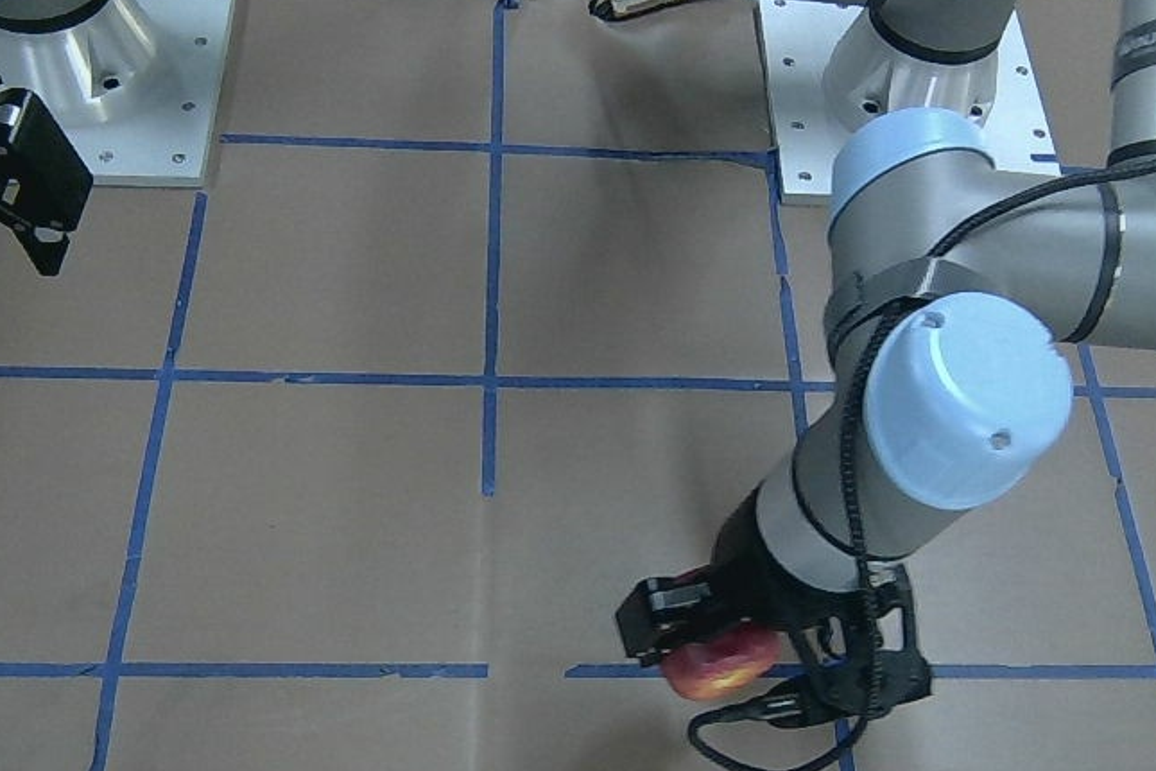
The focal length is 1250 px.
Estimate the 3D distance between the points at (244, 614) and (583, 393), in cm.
30.2
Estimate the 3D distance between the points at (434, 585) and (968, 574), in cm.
38.6
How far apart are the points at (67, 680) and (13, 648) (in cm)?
4.5
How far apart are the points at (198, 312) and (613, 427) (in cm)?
34.5
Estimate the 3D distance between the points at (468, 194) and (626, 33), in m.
0.242
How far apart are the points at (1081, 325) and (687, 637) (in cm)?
26.7
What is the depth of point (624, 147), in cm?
110.0
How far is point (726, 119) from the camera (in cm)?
112.4
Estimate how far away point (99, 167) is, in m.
1.046
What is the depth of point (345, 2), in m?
1.168
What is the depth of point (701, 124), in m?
1.109
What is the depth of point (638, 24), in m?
1.165
